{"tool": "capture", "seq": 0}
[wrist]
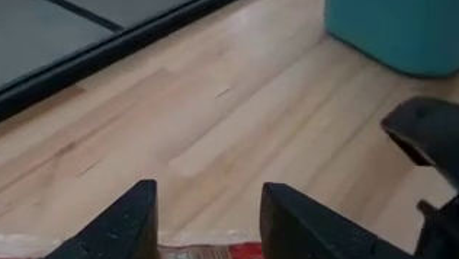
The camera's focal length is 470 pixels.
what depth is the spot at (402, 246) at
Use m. 0.315
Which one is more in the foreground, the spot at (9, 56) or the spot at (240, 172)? spot at (240, 172)
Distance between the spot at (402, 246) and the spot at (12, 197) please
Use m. 0.256
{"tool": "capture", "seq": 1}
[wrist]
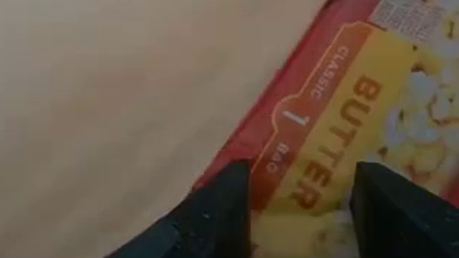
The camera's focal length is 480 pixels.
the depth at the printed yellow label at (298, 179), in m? 0.099
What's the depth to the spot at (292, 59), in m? 0.109
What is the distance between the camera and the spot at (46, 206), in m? 0.109
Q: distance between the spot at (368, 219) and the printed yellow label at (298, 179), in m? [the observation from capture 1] 0.016
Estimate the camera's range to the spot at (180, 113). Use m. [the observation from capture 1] 0.115
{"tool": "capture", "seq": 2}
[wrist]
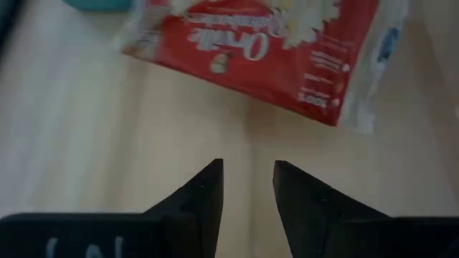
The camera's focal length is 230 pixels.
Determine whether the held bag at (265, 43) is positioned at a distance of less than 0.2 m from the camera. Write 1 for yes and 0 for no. 1
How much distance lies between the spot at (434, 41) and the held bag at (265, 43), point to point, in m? 0.137
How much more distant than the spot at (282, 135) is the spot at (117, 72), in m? 0.076
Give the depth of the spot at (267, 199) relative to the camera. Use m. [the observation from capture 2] 0.163
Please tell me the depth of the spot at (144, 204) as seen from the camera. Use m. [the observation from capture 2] 0.189
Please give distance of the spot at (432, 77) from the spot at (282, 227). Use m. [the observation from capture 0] 0.452
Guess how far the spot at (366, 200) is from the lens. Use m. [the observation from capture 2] 0.146
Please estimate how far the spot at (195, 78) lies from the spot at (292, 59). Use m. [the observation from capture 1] 0.025
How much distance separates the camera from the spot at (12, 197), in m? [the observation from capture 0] 0.299
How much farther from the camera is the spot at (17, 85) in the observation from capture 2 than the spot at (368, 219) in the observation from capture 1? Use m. 0.206
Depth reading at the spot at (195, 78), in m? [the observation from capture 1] 0.118
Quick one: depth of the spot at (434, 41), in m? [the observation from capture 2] 0.168
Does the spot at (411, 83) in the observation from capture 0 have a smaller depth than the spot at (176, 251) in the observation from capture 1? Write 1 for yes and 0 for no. 0
